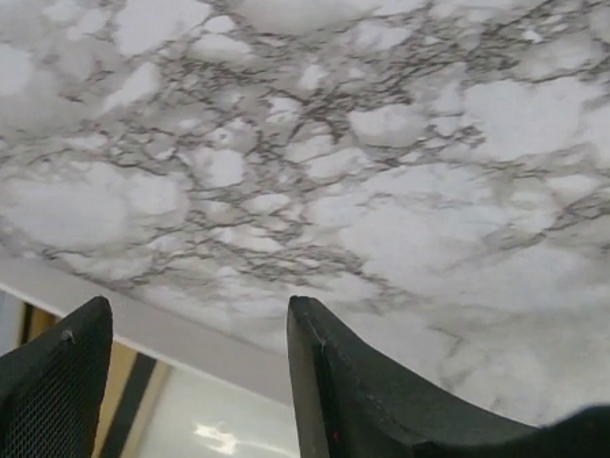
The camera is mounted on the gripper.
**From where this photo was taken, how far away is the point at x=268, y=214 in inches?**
12.8 in.

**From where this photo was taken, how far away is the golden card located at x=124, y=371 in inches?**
12.6 in.

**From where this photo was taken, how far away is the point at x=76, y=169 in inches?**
13.2 in.

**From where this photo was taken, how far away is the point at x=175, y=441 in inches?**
12.7 in.

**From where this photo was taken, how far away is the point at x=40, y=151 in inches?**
13.3 in.

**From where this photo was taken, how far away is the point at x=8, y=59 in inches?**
13.4 in.

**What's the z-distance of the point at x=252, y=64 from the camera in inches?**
12.9 in.

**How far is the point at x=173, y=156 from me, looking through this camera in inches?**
13.0 in.

